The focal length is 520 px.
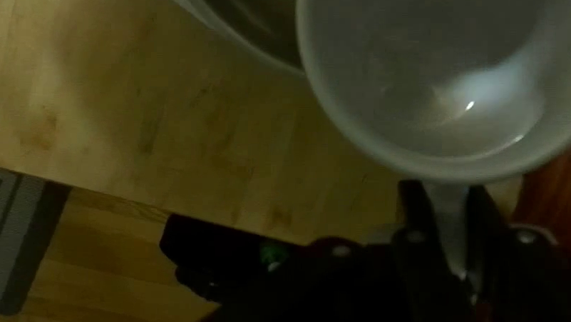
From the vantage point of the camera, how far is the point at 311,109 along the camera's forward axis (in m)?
0.46

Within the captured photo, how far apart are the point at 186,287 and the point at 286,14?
3.812 ft

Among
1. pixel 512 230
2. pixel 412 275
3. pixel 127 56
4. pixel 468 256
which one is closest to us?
pixel 412 275

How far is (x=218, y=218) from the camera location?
478 millimetres

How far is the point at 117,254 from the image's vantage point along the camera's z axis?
140.3 centimetres

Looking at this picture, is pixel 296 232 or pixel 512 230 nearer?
pixel 512 230

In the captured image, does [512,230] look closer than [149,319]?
Yes

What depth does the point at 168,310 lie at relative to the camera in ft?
4.77

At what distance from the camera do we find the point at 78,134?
1.502 feet

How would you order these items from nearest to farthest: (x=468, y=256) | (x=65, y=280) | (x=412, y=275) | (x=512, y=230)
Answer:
(x=412, y=275)
(x=512, y=230)
(x=468, y=256)
(x=65, y=280)

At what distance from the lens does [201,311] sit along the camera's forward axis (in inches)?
57.32

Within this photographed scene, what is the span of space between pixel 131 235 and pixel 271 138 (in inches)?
40.17

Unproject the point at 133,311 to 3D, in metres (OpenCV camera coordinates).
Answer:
(-0.401, 0.403, 1.454)

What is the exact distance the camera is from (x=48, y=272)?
141.7cm

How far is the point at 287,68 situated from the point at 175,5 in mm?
169

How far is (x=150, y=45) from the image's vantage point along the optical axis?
1.444 feet

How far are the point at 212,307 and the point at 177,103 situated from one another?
109.9 centimetres

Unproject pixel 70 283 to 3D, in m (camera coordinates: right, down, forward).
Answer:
(-0.550, 0.316, 1.426)

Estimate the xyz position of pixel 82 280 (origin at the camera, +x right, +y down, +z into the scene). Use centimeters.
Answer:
(-52.1, 31.1, 142.5)

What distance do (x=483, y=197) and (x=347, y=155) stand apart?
32.1 cm

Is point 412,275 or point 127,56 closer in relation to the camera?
point 412,275

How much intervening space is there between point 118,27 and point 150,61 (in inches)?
1.38

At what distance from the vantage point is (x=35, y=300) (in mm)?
1440
